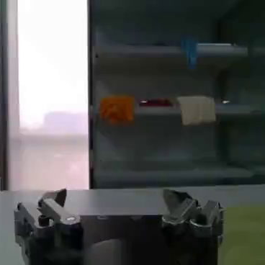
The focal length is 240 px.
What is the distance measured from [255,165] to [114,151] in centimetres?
85.7

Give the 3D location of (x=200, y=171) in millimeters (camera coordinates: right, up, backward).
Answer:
(380, -224, -1411)

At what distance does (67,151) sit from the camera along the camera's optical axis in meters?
1.803

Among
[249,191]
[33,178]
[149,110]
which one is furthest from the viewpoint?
[33,178]

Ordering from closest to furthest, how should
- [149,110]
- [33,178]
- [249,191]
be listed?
[249,191] < [149,110] < [33,178]

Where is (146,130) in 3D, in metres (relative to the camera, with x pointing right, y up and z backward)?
(0.092, 0.012, -1.698)

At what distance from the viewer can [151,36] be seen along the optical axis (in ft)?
5.660

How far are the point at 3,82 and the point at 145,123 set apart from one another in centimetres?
113.9

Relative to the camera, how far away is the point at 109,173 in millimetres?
1300

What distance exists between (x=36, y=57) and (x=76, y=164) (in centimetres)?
89.3

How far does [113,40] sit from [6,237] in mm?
1541

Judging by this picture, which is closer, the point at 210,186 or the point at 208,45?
the point at 210,186

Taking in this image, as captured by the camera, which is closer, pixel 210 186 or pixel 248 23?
pixel 210 186

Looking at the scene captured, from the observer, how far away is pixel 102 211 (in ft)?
1.777

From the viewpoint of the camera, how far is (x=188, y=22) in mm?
1760

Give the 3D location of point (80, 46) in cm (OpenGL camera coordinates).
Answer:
(-40.0, 66.4, -180.4)

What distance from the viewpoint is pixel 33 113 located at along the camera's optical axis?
69.74 inches

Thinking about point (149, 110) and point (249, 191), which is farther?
point (149, 110)

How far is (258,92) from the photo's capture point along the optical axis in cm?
143.0

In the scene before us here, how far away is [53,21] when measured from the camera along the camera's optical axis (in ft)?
5.848

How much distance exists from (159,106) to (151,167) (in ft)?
1.220

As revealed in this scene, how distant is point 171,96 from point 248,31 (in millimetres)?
583

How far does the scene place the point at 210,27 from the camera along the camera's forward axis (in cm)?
178.2
